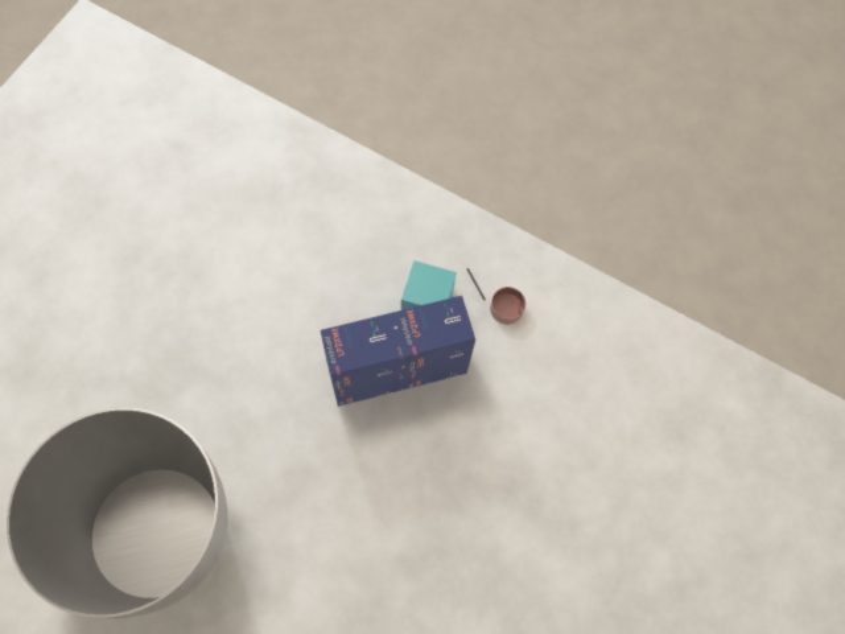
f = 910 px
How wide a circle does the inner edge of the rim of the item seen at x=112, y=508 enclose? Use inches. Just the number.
6.7
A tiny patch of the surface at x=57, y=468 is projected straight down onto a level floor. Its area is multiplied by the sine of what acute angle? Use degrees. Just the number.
5
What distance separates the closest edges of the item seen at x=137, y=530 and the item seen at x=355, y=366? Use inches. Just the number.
5.3
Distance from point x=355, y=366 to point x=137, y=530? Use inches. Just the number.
11.0
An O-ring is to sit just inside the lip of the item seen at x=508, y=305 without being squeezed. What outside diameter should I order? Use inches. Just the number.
1.4
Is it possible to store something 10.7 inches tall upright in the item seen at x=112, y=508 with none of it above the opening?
No
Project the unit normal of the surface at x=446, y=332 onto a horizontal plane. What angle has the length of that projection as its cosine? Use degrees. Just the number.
90
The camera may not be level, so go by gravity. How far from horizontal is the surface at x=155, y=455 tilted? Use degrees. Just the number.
75
